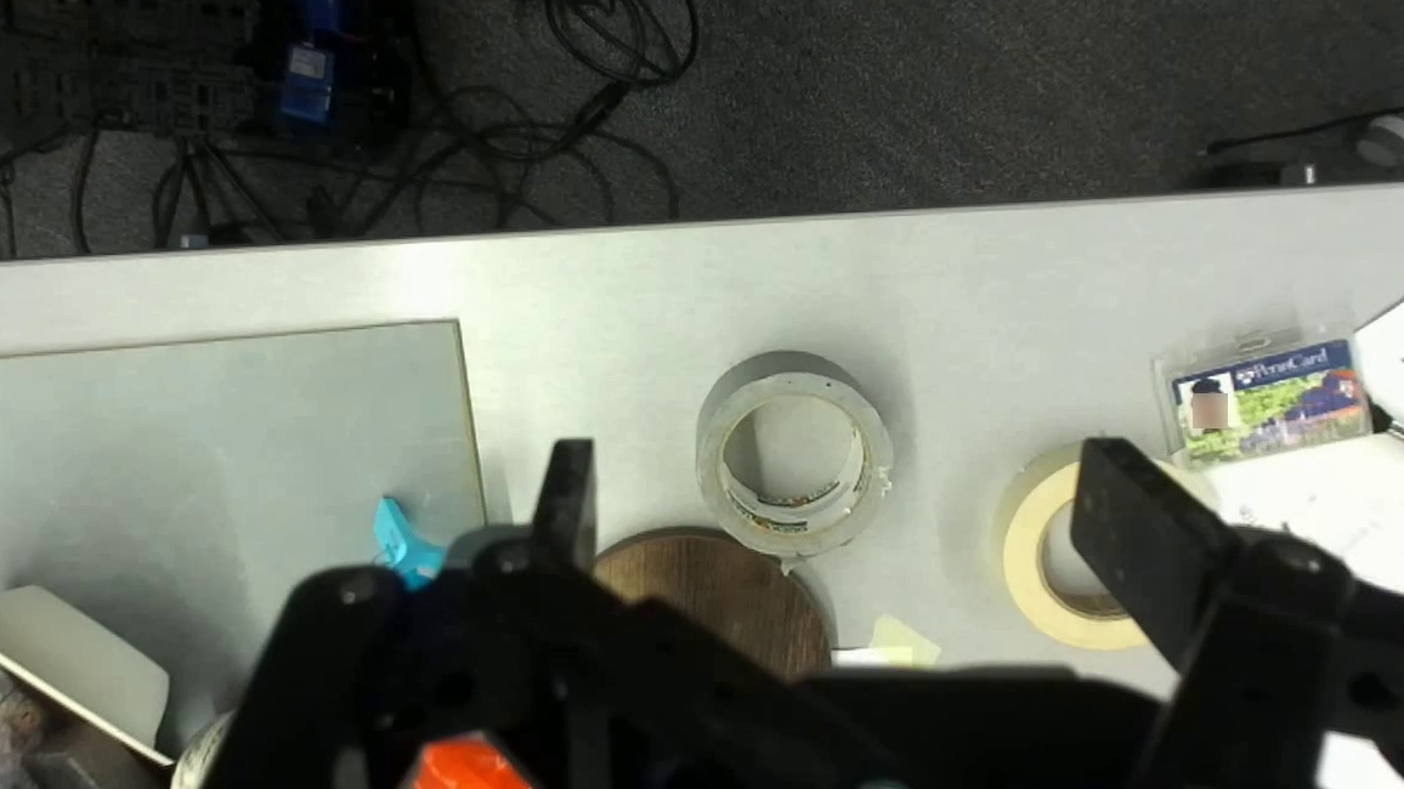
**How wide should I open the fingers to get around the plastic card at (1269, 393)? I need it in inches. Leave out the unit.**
2.2

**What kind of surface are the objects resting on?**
A light grey tabletop

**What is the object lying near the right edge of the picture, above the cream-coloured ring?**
An ID card in a clear holder

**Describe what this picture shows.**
A robot gripper is held over a light grey table with a grey roll of duct tape, a cream roll of tape, a round dark wooden item and an ID card on it, while black cables lie on the dark carpet beyond.

